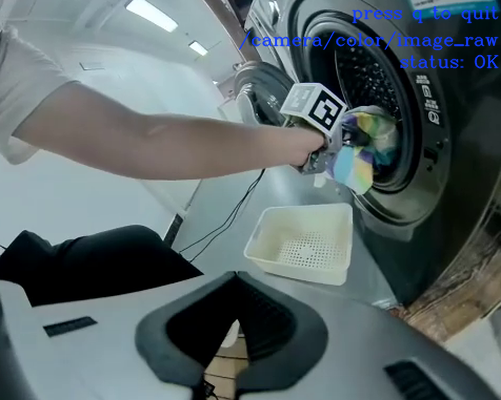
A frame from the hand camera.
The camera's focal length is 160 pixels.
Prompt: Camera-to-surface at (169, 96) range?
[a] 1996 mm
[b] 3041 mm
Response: [a]

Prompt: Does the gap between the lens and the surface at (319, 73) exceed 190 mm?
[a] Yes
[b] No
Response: [a]

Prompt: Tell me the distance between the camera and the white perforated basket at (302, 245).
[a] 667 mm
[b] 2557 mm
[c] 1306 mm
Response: [a]

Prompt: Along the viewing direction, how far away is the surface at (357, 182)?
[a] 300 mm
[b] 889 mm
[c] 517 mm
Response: [a]

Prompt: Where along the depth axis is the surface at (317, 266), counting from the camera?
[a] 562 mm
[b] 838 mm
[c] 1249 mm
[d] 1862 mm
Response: [a]

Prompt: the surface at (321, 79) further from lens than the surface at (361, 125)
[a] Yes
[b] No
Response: [a]

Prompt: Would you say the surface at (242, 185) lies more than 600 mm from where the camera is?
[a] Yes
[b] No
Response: [a]

